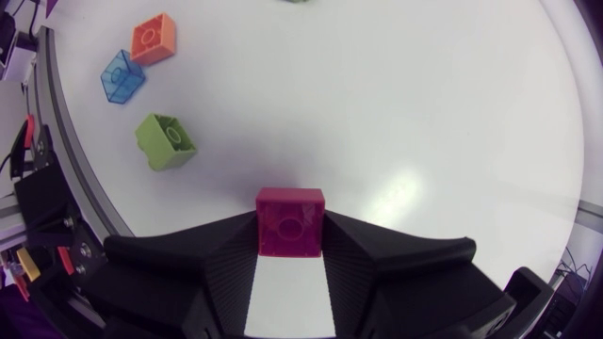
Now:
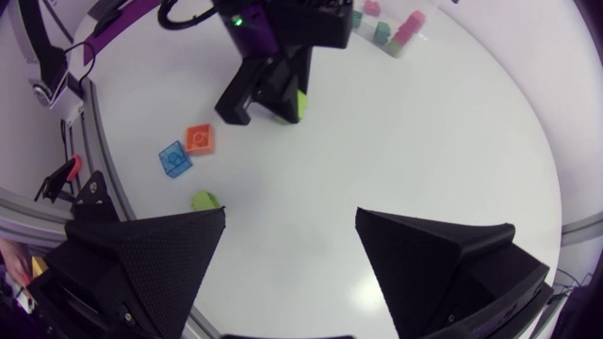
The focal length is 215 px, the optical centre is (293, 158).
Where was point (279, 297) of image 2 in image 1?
[281, 268]
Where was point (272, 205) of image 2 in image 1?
[265, 126]
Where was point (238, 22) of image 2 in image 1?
out of view
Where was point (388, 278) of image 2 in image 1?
on the gripper
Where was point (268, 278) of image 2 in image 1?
hidden
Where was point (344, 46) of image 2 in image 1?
out of view
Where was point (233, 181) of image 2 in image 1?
[200, 91]
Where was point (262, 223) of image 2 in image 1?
[249, 157]
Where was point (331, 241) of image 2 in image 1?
[361, 185]
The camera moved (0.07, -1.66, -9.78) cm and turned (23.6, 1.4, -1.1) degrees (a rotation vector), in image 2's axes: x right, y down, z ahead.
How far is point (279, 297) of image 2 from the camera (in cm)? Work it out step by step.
In image 1: (281, 268)
Lens distortion: too large to triangulate
Depth by eye ~ 19.8 cm
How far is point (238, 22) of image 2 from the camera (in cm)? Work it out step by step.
In image 1: out of view, so can't triangulate
Depth by eye ~ 13.1 cm
